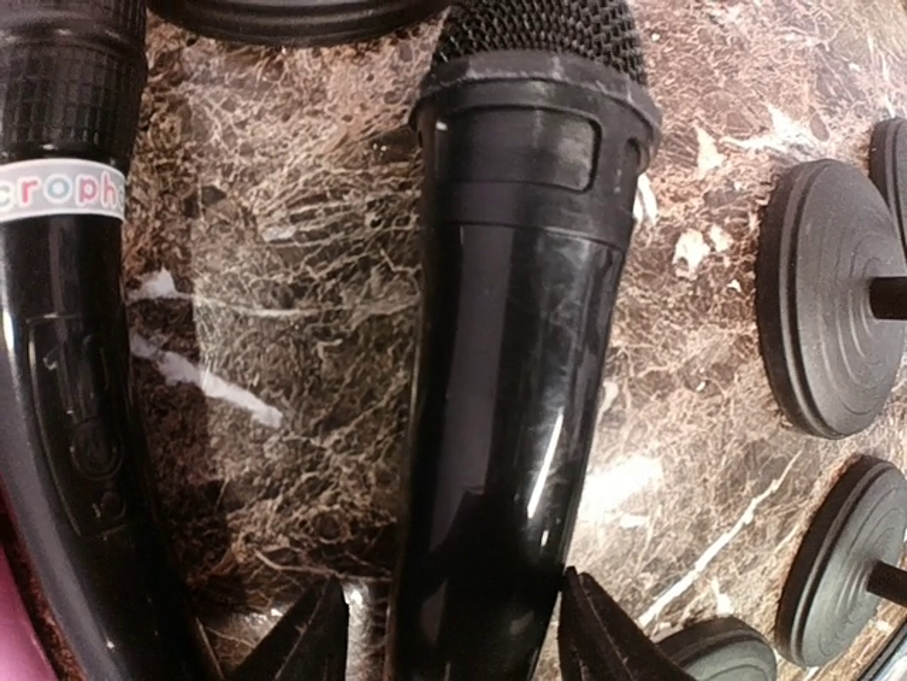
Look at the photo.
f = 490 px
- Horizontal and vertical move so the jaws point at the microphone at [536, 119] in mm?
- 12 mm to the right, then 90 mm up
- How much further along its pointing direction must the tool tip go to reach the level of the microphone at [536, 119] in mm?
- 14 mm
